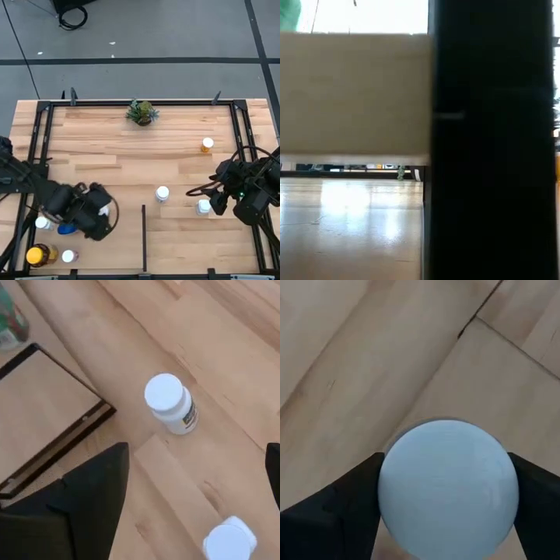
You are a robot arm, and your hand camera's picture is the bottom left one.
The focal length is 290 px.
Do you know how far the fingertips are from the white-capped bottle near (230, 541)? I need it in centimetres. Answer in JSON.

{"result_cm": 18.2}

